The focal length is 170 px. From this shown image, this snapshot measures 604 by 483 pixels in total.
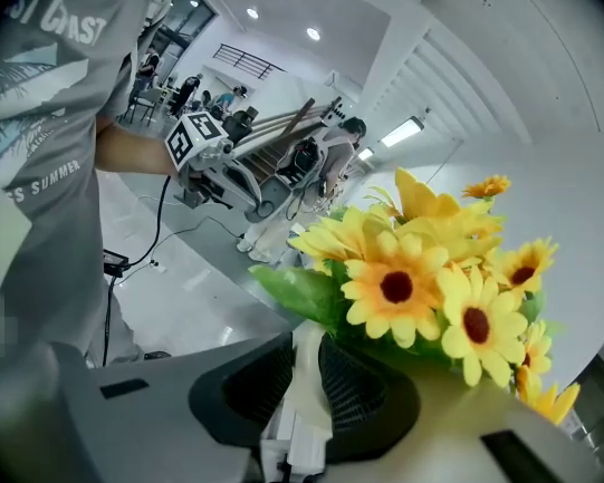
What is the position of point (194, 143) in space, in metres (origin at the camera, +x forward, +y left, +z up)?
(0.212, 0.159, 0.148)

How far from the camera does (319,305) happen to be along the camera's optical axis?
0.331 ft

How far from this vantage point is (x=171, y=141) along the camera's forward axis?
0.716ft

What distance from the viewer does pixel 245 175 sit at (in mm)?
295

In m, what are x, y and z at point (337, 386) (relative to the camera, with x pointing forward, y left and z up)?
(0.072, -0.019, -0.079)

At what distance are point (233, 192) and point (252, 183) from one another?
0.161ft

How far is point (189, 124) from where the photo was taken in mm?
206

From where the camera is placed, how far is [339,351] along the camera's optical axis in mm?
76

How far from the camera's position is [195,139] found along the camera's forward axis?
21.3cm

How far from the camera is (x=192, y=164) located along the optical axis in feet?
0.75

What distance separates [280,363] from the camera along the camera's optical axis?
8.2 centimetres

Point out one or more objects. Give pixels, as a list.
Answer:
- blooms (430, 281)
